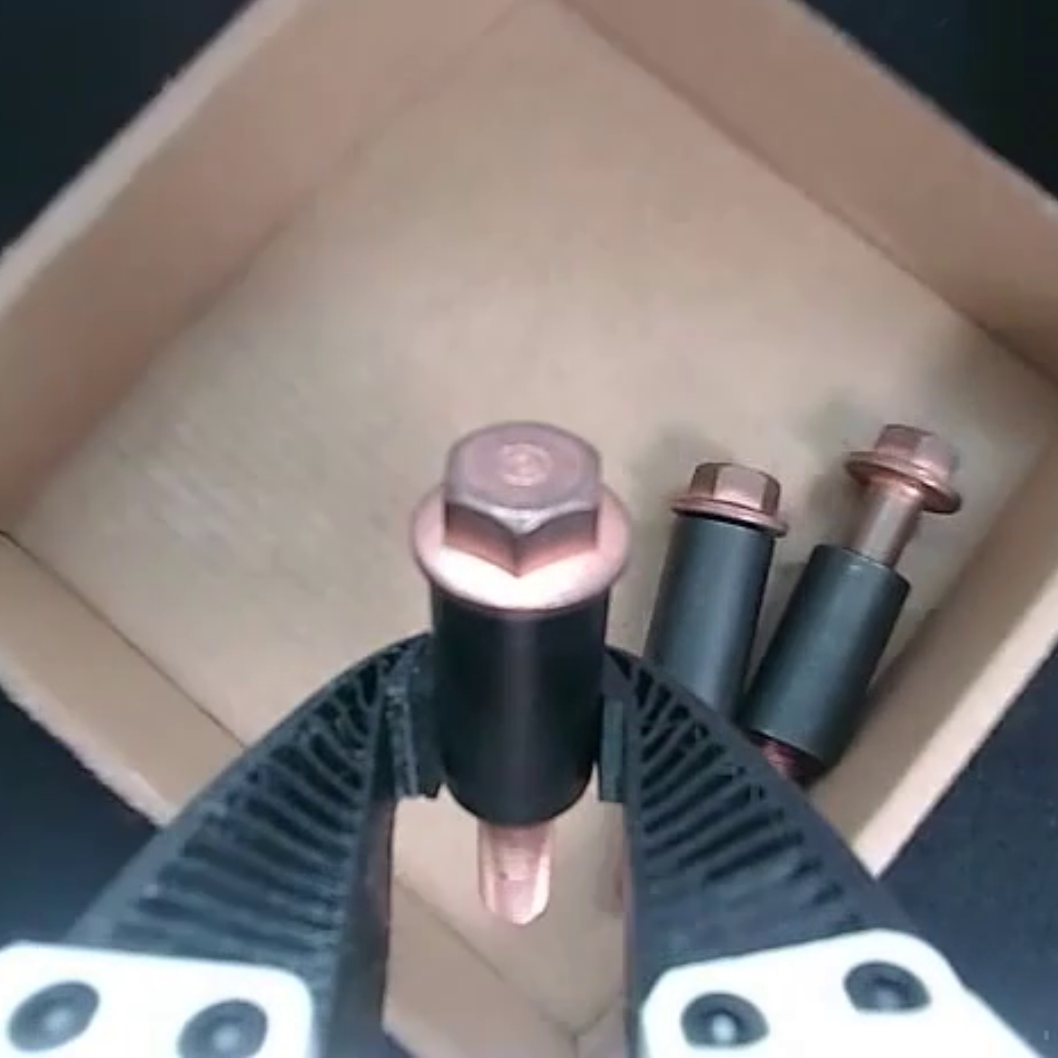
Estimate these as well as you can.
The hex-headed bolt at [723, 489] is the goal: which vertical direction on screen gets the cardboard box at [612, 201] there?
down
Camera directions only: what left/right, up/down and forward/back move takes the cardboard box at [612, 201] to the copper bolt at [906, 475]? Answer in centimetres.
5.0 centimetres to the right, then 5.7 centimetres down, then 2.9 centimetres back
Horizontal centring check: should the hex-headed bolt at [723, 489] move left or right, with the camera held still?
left
